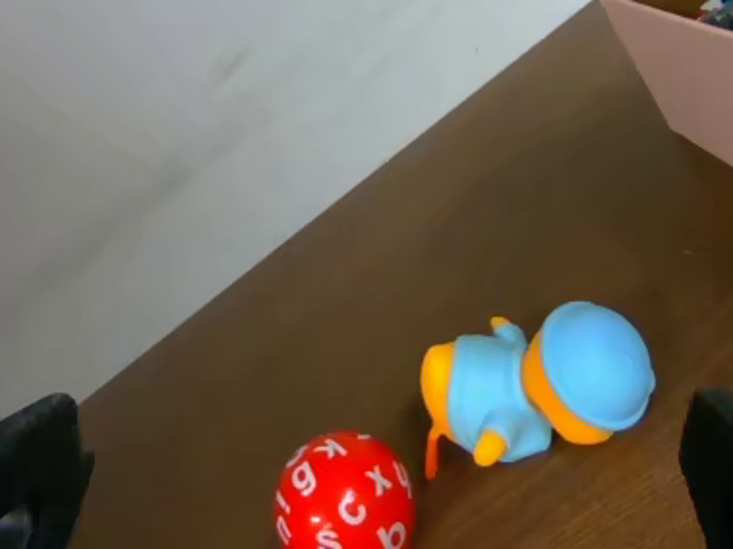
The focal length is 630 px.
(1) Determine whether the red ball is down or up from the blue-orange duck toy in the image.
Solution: Down
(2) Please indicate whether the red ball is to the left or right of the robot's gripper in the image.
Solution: Left
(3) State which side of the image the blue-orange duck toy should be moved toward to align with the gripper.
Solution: Left
